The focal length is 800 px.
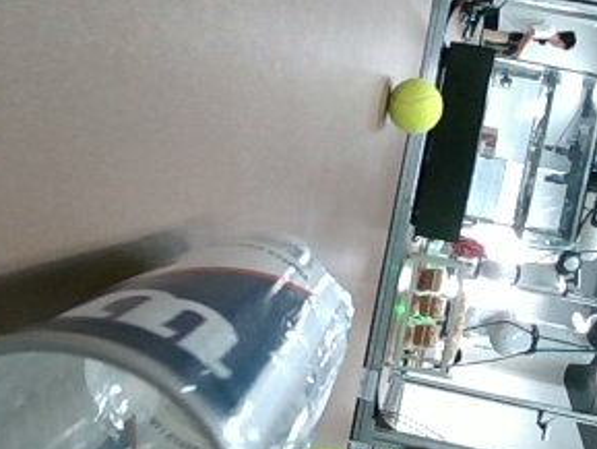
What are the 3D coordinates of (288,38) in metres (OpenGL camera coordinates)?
(-0.005, 0.102, -0.439)

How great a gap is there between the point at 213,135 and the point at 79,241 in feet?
0.38

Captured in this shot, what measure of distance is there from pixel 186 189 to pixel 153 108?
0.06m

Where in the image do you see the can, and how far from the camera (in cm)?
(122, 396), 22.7 cm

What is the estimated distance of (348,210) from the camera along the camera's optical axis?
2.752ft

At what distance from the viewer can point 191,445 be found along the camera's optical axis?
22.5 cm

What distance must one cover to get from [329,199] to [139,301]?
51.6 cm

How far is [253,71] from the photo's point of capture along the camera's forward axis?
383mm

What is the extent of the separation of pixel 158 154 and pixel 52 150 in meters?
0.07

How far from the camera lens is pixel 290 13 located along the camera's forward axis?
1.420 feet

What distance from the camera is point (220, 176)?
1.202ft

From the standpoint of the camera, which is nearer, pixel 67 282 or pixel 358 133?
pixel 67 282

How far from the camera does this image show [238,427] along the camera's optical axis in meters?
0.16

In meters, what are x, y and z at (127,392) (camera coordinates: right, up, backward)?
(-0.047, -0.046, -0.228)

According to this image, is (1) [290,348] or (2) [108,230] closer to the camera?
(1) [290,348]

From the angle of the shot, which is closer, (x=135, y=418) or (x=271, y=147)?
(x=135, y=418)

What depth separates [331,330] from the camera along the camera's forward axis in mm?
244

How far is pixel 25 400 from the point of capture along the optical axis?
0.20 m
